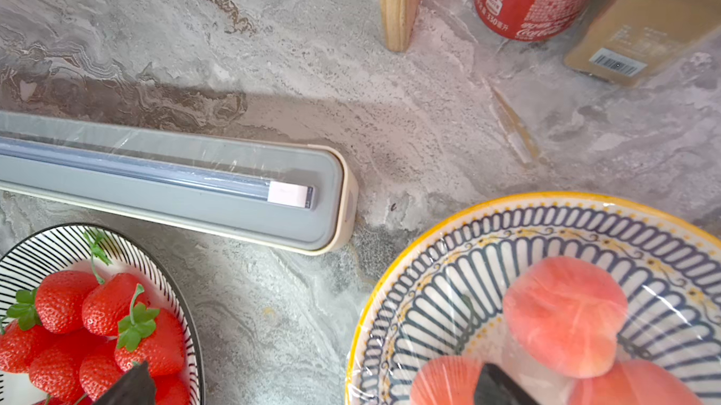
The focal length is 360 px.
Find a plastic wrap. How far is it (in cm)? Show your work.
Location: (253, 191)
Edge pixels: (117, 212), (129, 127)
Size in pixels = sqrt((129 - 117)^2 + (212 - 127)^2) = 86 px
Physical size: about 4.9 cm
Depth = focal length * physical size / size in pixels = 360 * 4.9 / 86 = 20.5 cm
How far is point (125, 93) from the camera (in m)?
0.302
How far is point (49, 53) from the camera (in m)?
0.331
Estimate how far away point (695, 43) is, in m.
0.159
